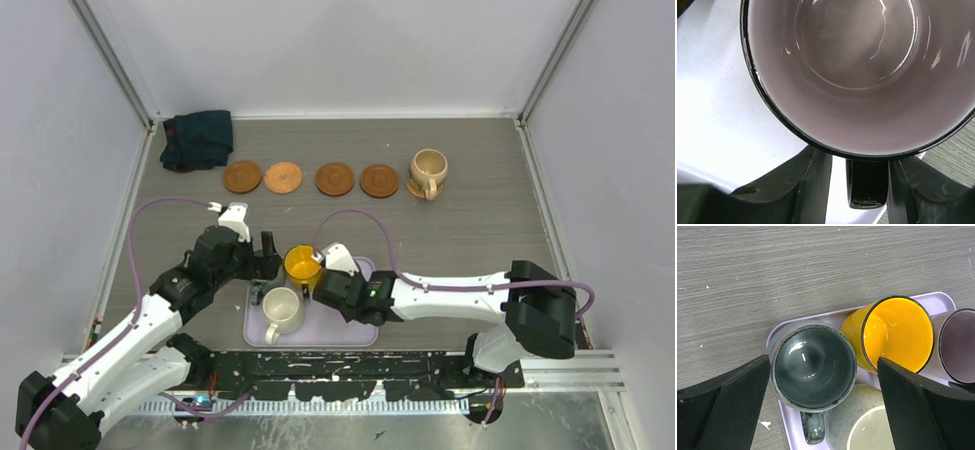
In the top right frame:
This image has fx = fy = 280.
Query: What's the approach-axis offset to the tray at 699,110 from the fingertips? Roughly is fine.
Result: 1 inch.
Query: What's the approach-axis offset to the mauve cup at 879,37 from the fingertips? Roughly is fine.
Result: 2 inches.
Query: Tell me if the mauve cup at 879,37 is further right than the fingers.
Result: Yep.
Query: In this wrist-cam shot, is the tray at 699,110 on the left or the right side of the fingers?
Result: Left.
